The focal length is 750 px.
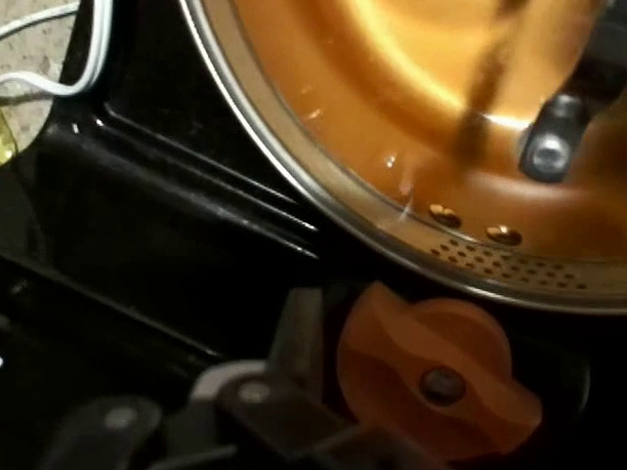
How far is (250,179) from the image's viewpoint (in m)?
0.369

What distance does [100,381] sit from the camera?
246 millimetres

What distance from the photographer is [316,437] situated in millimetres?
100

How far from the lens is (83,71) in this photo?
1.138 feet

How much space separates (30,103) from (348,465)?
386 millimetres

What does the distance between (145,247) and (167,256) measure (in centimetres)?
1.1

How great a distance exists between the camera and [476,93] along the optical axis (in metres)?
0.303

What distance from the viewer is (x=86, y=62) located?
1.066ft

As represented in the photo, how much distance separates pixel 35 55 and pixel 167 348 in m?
0.208

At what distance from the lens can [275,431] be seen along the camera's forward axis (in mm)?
106

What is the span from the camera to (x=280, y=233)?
1.202ft

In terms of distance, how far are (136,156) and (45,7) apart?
0.340ft

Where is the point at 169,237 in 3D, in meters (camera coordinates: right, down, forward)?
(-0.068, 0.001, 0.369)

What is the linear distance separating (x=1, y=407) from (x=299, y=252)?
16.8 centimetres

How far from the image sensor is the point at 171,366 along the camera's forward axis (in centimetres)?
27.2

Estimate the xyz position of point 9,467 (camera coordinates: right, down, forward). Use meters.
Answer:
(-0.083, 0.064, 0.217)

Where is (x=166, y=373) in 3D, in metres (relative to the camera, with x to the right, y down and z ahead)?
(-0.050, 0.047, 0.264)

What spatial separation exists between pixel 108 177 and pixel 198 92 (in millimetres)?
59
